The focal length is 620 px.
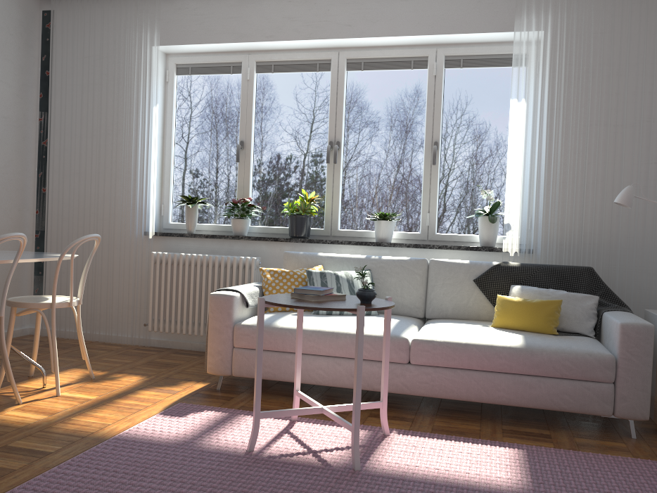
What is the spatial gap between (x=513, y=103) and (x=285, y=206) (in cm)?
182

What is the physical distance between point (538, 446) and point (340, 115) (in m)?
2.90

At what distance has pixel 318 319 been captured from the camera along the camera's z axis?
376 centimetres

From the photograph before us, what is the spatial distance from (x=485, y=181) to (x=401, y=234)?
74 centimetres

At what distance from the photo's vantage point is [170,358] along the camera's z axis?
4655 millimetres

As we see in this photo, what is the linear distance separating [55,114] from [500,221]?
3.72 m

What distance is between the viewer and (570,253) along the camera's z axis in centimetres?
421

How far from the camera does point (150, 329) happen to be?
4.86m

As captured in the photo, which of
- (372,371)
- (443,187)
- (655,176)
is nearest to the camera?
(372,371)

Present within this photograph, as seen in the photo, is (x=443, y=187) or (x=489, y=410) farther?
(x=443, y=187)

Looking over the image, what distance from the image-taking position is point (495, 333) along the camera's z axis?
3.52 meters

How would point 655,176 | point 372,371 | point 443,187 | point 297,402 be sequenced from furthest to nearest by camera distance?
point 443,187 > point 655,176 > point 372,371 > point 297,402

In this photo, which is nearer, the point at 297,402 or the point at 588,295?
the point at 297,402

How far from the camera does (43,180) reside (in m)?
5.37

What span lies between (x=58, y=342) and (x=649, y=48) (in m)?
4.87

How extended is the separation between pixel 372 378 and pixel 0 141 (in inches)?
142

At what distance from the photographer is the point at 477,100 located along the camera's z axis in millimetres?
4680

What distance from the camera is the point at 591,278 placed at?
3.94 meters

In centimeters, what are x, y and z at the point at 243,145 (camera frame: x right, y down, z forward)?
(-69, -83, 511)

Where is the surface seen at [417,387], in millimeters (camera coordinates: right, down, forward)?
(488, 771, 3415)

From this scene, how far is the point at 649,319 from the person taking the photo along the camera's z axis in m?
3.72

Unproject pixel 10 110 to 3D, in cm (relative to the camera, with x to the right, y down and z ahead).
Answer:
(-259, -111, 508)
